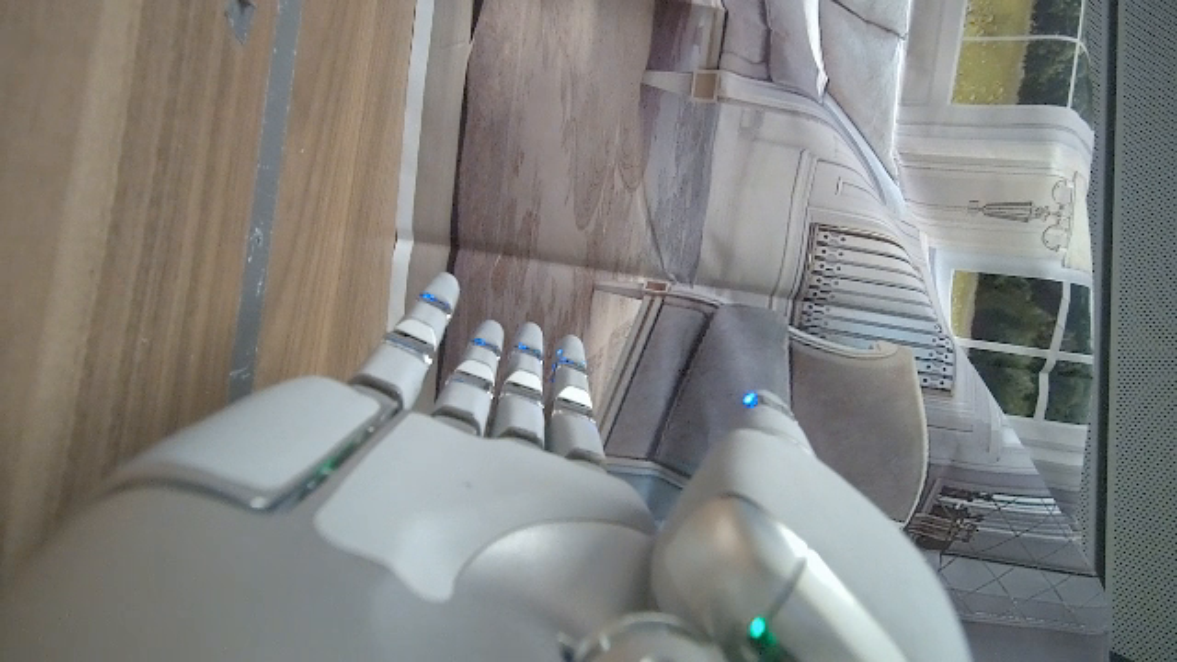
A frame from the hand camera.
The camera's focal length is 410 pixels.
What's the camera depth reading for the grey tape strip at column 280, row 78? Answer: 0.202 m.
